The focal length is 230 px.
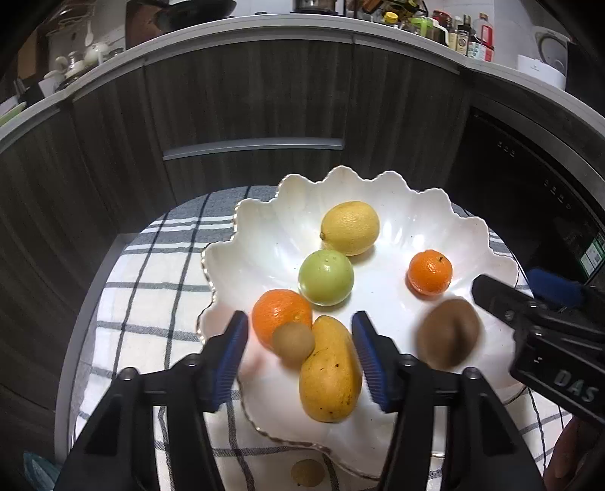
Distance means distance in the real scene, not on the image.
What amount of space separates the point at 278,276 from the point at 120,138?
2.575 ft

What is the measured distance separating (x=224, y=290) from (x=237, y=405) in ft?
0.299

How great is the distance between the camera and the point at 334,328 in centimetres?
15.0

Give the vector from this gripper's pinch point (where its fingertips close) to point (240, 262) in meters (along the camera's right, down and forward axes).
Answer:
(-0.049, -0.030, 0.059)

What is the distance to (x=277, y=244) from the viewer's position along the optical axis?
22.5 centimetres

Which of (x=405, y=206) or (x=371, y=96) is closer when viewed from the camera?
(x=405, y=206)

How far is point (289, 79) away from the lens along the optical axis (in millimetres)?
491

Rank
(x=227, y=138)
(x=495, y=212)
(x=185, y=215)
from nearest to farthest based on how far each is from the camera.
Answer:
(x=185, y=215), (x=495, y=212), (x=227, y=138)

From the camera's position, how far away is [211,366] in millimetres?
74

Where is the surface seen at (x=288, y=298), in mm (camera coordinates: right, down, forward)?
(-8, 29, 160)

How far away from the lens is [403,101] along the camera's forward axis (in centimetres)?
52.6

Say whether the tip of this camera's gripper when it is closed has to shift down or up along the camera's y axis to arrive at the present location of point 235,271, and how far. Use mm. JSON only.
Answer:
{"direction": "up", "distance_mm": 23}

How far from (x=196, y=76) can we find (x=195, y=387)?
0.710 metres

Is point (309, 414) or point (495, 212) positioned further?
point (495, 212)

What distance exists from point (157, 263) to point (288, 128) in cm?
54.9

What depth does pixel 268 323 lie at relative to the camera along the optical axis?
0.498 feet

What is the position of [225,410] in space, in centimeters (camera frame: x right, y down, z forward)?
(-5.8, 11.8, 14.4)

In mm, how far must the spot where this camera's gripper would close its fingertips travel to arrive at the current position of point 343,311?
82

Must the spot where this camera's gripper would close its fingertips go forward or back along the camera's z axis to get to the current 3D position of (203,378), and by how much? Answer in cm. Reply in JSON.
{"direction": "back", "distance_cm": 6.2}

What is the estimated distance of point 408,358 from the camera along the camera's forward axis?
0.244 feet

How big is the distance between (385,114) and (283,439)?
0.750 meters

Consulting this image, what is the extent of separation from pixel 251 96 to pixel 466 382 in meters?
0.701

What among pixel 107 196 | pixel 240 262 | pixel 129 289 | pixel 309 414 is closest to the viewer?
pixel 309 414

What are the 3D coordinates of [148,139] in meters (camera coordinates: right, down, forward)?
(-0.488, -0.381, 0.562)

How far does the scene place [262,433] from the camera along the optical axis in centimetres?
8.3

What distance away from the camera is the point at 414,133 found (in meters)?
0.603

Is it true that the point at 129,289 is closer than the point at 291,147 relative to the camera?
Yes
